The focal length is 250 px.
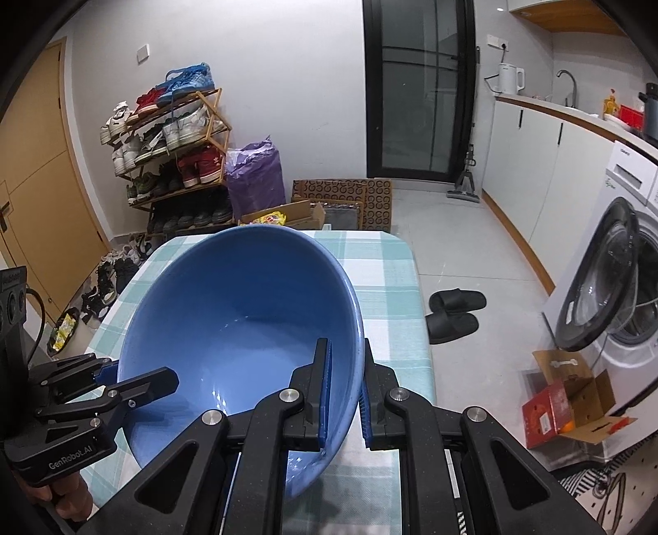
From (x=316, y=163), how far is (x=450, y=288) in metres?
0.864

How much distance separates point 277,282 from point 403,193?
1816 mm

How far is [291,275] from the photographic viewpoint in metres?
0.163

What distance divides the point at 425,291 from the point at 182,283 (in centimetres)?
100.7

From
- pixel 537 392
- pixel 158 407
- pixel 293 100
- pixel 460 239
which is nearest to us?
pixel 158 407

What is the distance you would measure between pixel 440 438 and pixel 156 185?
58.13 inches

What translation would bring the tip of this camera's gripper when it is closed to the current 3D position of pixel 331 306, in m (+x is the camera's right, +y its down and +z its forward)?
(-0.007, -0.024, 0.012)

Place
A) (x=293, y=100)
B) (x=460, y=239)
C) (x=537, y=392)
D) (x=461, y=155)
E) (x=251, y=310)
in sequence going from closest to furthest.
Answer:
(x=251, y=310) < (x=537, y=392) < (x=293, y=100) < (x=460, y=239) < (x=461, y=155)

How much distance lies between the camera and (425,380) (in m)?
0.312

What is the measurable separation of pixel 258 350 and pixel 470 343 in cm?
87.9

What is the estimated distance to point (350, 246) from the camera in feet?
1.760

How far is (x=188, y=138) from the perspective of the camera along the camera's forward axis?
0.773 meters

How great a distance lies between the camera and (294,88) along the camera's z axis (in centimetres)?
86.3

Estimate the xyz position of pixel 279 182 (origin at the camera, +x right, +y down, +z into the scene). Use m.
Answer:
(-0.287, -0.473, 1.085)

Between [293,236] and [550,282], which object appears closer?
[293,236]

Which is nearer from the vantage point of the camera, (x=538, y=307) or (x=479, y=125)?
(x=538, y=307)

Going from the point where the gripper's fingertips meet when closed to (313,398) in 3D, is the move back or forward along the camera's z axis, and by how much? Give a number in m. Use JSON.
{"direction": "back", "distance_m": 0.050}

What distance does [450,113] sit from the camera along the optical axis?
1.384 metres

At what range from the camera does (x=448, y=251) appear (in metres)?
1.251

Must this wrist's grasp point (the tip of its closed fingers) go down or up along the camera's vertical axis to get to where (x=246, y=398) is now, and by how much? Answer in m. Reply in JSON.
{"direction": "down", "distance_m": 0.049}

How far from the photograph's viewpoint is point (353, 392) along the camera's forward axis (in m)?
0.084

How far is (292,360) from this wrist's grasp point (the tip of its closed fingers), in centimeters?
6.1

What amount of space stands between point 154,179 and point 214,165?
428 mm

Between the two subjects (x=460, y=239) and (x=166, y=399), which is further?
(x=460, y=239)

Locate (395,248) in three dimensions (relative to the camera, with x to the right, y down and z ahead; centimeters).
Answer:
(11.5, -7.6, 52.7)

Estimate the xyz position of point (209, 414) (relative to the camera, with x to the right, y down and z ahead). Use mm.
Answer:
(-42, 42, 65)

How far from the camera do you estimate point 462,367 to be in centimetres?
77.8
